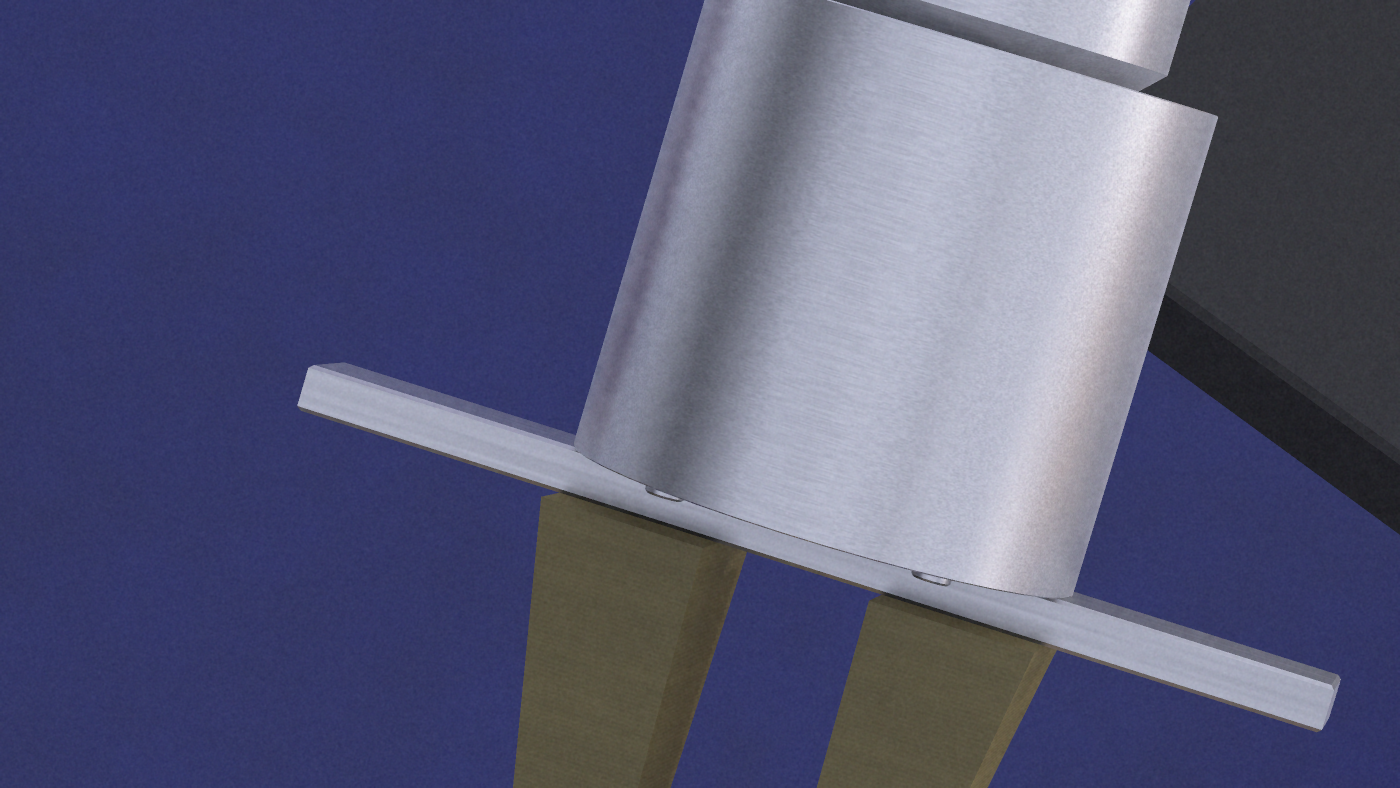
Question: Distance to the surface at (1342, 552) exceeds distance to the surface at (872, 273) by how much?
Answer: About 158.2 cm.

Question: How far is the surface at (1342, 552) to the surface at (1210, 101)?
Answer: Somewhere around 99.0 cm.

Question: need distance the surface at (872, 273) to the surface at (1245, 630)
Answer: My estimate is 157.8 cm.

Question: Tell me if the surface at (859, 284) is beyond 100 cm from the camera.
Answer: no

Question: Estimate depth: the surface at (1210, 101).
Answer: Close to 119.2 cm.

